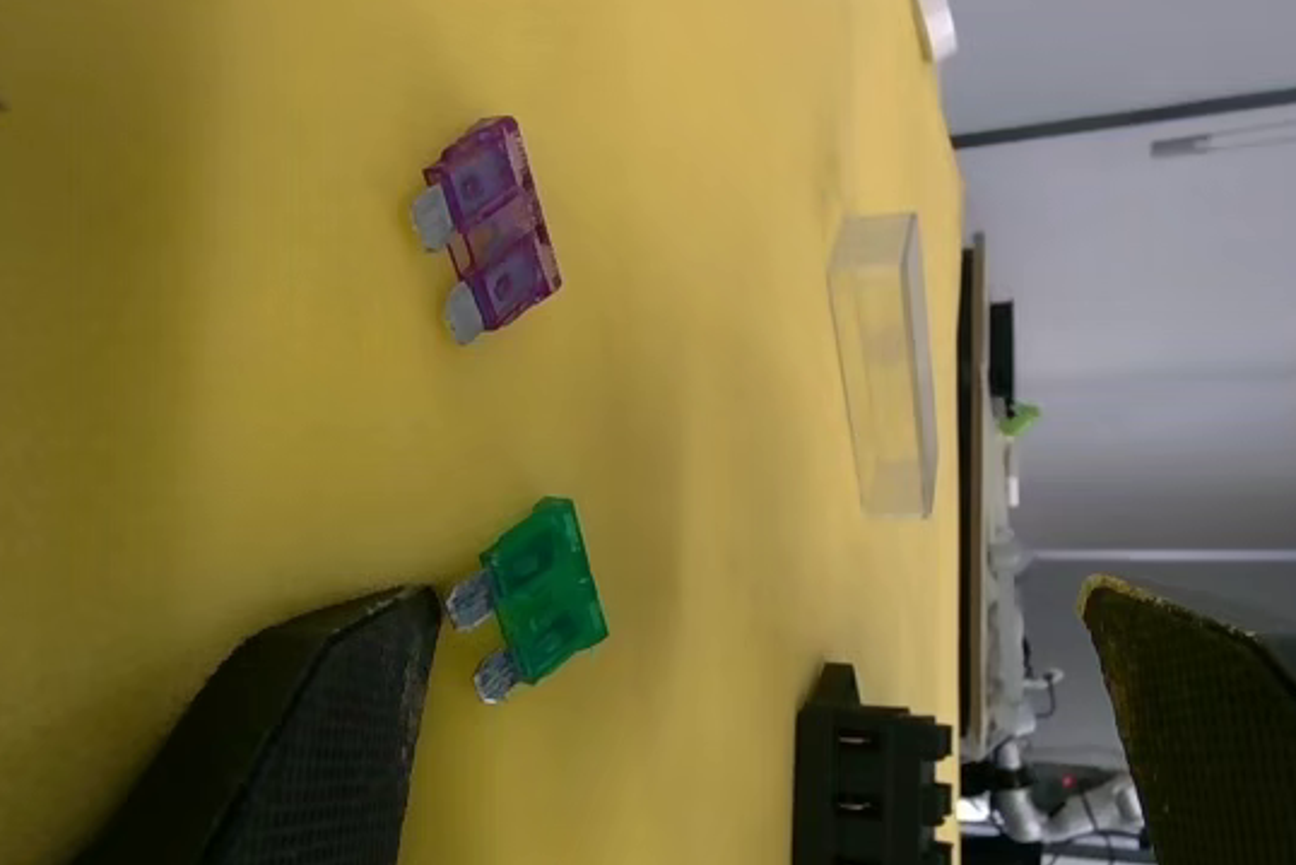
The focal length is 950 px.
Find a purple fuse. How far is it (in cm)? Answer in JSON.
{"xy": [478, 208], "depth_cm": 9.7}
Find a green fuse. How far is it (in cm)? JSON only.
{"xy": [535, 586], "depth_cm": 10.5}
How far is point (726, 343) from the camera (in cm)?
18.9
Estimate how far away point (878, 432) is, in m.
0.294
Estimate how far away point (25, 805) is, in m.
0.061
